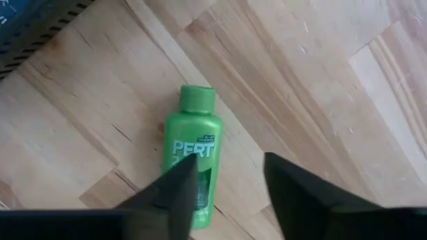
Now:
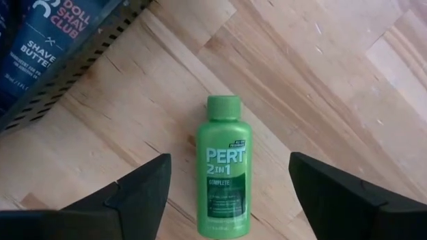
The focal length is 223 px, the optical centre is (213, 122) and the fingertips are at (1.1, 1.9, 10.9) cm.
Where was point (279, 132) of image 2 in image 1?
[252, 129]
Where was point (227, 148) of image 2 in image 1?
[195, 142]
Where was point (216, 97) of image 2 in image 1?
[191, 87]
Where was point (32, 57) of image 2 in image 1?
out of view
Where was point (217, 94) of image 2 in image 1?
[193, 83]
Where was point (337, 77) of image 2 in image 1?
[317, 81]
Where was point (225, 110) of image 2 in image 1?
[198, 102]
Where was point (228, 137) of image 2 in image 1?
[198, 130]
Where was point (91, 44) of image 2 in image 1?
[53, 11]
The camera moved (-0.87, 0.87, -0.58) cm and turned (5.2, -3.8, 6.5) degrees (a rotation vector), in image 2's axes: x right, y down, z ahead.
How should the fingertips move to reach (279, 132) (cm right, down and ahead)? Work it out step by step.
In image 1: (252, 129)
Lens distortion: small
Corrected for the turn = (252, 129) rotated by (-5.2, 3.8, -6.5) degrees = (269, 144)
Disparity in y = 144 - 132 = 12 px
Pixels from centre = 144 - 122 = 22 px
Depth = (focal length * move down - pixels from centre * move ahead) / disparity = (223 * 0.87 - 22 * (-0.58)) / 12 = (194.01 - (-12.76)) / 12 = 206.77 / 12 = 17.2 cm
Right of the camera = (x - centre x) * depth / focal length = (279 - 213) * 17.2 / 223 = 5.1 cm
Down from the camera = (y - centre y) * depth / focal length = (132 - 122) * 17.2 / 223 = 0.8 cm
Offset = (right, down, depth) - fingertips = (5.1, 0.8, 17.2) - (1.1, 1.9, 10.9) = (4.0, -1.1, 6.3) cm
Between the fingers? no
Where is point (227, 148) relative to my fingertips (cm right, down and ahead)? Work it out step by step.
In image 1: (195, 142)
Lens distortion: small
Corrected for the turn = (195, 142) rotated by (-5.2, 3.8, -6.5) degrees = (213, 164)
Disparity in y = 164 - 148 = 16 px
Pixels from centre = 164 - 122 = 42 px
Depth = (focal length * move down - pixels from centre * move ahead) / disparity = (223 * 0.87 - 42 * (-0.58)) / 16 = (194.01 - (-24.36)) / 16 = 218.37 / 16 = 13.6 cm
Right of the camera = (x - centre x) * depth / focal length = (227 - 213) * 13.6 / 223 = 0.9 cm
Down from the camera = (y - centre y) * depth / focal length = (148 - 122) * 13.6 / 223 = 1.6 cm
Offset = (right, down, depth) - fingertips = (0.9, 1.6, 13.6) - (1.1, 1.9, 10.9) = (-0.2, -0.3, 2.7) cm
Between the fingers? no
